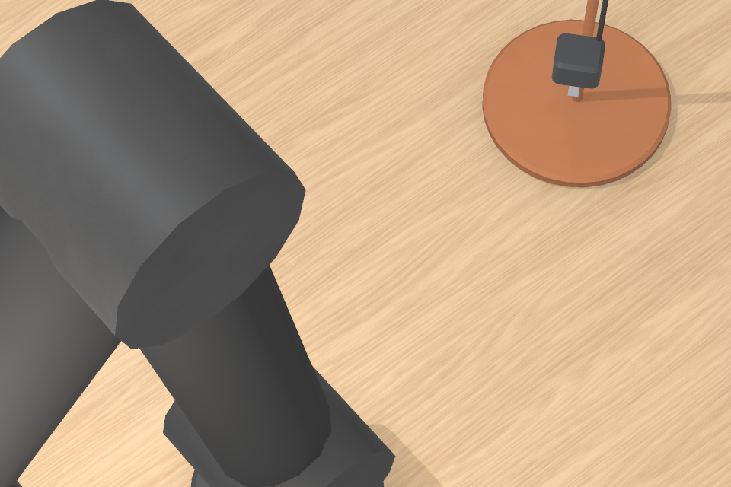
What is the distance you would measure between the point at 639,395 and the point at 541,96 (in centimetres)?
25.8

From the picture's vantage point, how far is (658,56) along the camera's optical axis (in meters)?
1.540

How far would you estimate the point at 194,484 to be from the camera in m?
1.354

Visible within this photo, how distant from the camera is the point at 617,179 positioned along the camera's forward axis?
148.6 centimetres

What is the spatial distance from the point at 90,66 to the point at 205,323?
16.6 cm

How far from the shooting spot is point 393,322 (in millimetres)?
1443

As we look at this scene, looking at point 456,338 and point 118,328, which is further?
point 456,338

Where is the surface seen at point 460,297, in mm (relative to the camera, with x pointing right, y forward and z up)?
(73, 1451, -42)

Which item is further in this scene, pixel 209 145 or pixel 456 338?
pixel 456 338

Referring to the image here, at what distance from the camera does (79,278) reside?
80.5 cm

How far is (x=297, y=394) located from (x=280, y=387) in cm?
3.8

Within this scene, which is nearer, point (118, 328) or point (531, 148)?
point (118, 328)

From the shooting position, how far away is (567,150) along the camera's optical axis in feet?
4.884

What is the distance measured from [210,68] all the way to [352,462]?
456 millimetres

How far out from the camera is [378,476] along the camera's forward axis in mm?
1264

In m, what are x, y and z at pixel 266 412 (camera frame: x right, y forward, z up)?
(-0.056, 1.067, -0.095)

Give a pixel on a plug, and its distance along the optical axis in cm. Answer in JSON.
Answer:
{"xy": [578, 62], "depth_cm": 109.1}

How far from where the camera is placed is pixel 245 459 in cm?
114.4
